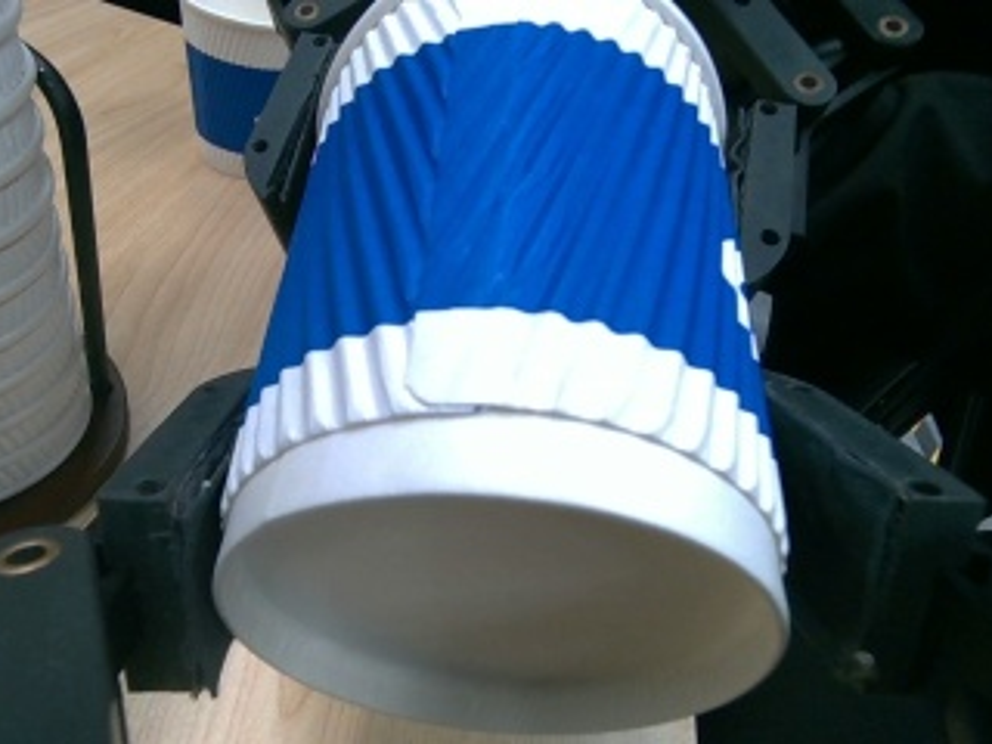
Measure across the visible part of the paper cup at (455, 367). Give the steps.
True size ≈ 5.1 cm
Opposite edges: (258, 367), (757, 367)
Size in the image = 757 - 258 = 499 px
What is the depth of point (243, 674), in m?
0.201
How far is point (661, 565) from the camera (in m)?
0.058
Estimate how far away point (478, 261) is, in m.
0.063
